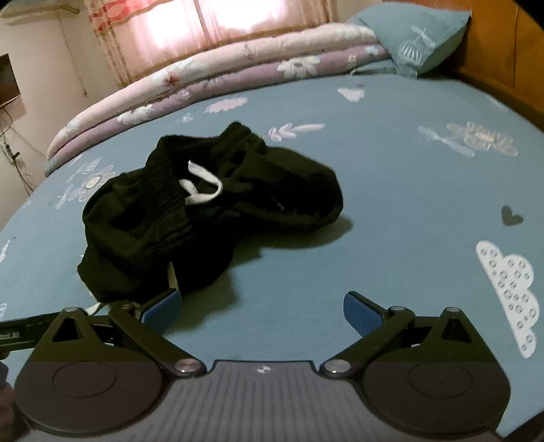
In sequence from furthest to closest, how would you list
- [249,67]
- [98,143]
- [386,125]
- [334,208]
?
[98,143] > [249,67] > [386,125] > [334,208]

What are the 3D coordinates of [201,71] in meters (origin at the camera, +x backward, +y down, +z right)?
(-0.824, -0.637, -0.250)

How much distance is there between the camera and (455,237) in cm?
21.5

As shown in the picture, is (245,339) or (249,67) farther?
(249,67)

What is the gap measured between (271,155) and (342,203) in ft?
0.29

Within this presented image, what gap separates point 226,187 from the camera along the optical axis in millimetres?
240

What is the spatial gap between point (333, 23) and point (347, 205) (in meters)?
1.05

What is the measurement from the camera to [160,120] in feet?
2.81

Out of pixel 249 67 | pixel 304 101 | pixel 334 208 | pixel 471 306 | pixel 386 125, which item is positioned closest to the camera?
pixel 471 306

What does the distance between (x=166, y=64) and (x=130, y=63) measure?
416mm

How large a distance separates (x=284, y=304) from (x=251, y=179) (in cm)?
12.4

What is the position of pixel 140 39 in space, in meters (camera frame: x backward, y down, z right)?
(-1.699, -1.899, -1.208)

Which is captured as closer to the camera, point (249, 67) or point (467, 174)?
point (467, 174)

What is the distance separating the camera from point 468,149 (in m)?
0.31

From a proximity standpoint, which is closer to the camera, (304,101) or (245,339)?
(245,339)

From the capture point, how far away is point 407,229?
0.24 metres

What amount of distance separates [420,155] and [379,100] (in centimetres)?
29.4

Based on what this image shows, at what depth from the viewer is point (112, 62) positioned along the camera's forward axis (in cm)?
181.3

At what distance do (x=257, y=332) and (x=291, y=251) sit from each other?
0.09m

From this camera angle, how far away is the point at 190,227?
0.615ft

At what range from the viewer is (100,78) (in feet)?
6.25

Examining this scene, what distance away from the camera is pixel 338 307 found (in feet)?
0.66

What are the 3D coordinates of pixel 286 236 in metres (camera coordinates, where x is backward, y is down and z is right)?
(-0.272, 0.003, 0.023)
